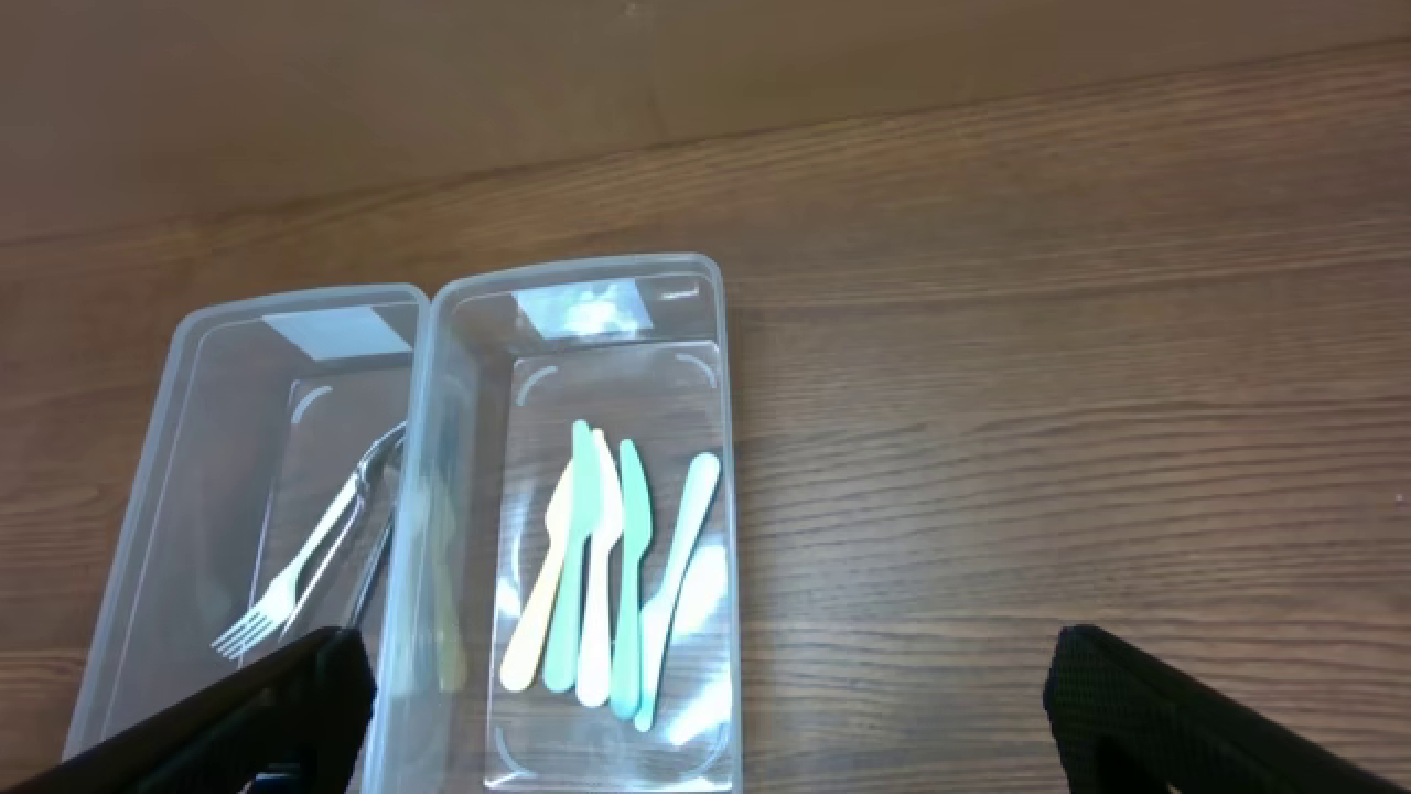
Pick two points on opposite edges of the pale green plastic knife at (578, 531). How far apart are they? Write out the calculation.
Actual size ≈ 16.5 cm
Opposite edges: (558, 692), (590, 436)
Size in pixels = sqrt((590 - 558)^2 + (692 - 436)^2) = 258 px
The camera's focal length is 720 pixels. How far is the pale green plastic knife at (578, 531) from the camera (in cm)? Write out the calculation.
Depth = focal length * actual size / size in pixels = 720 * 16.5 / 258 = 46.0 cm
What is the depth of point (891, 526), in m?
0.452
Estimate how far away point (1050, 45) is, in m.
0.511
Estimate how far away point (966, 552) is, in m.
0.439
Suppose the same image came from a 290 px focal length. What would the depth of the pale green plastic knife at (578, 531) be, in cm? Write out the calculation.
Depth = focal length * actual size / size in pixels = 290 * 16.5 / 258 = 18.5 cm
